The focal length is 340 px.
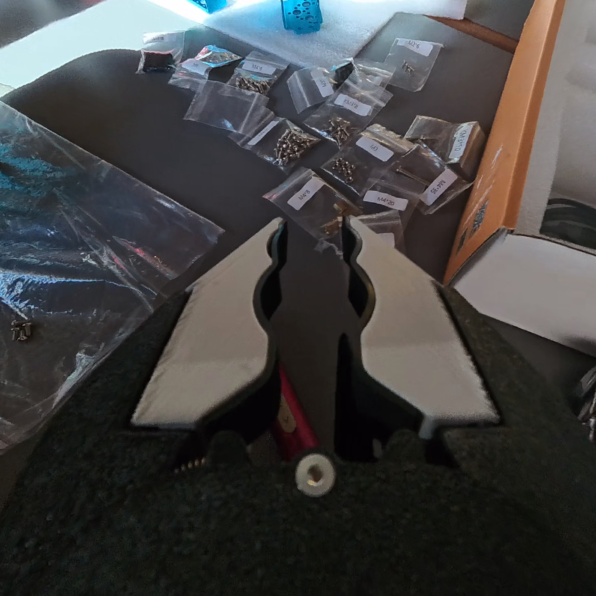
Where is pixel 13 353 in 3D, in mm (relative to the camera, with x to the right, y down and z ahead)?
(-167, 30, 222)

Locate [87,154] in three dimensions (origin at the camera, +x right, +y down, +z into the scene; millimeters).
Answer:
(-162, -114, 267)

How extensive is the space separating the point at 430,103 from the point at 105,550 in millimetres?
310

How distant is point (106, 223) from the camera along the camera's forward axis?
246 millimetres

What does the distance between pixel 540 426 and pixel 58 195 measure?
0.31 m

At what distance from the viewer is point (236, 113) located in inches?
10.40

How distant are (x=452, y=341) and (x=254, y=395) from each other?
1.78 inches

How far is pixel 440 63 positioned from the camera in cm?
26.7

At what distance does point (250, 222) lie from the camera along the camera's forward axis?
9.30 inches

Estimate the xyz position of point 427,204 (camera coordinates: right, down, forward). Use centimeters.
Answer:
(9.0, -6.6, 22.6)

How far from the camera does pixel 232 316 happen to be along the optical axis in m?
0.09

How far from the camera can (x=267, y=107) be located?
271 mm

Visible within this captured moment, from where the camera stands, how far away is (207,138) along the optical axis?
262 millimetres

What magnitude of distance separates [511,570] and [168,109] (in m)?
0.33

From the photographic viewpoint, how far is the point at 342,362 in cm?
20.2

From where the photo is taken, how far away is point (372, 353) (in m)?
0.08

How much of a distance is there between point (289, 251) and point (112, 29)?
30.3 centimetres
